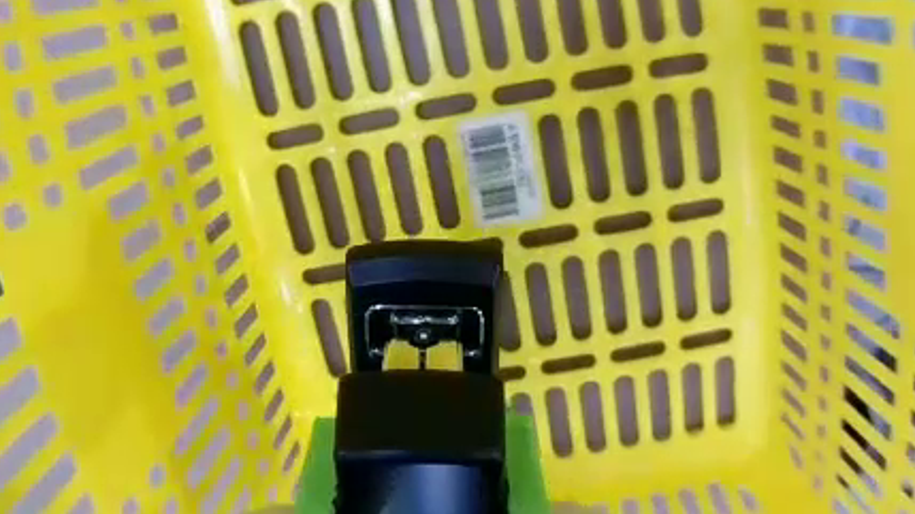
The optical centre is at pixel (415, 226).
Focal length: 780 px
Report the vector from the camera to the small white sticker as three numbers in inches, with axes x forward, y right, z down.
(10.6, 1.1, -1.1)

